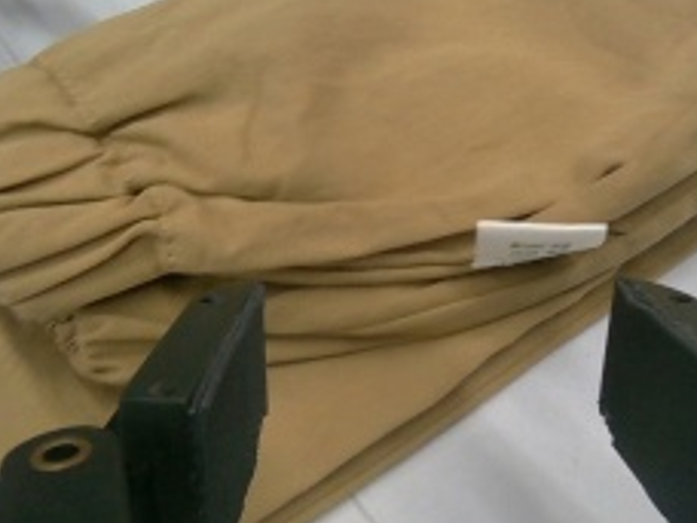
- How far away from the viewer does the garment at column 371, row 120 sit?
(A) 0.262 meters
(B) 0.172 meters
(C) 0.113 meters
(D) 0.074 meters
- B
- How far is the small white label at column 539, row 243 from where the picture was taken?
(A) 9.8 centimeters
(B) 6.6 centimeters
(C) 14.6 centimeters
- C
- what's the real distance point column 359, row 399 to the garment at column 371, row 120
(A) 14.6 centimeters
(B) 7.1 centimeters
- B
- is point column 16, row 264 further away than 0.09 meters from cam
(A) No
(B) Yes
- B
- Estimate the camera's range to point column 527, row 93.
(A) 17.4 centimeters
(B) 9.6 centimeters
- A
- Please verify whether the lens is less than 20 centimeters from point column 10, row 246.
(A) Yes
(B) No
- A
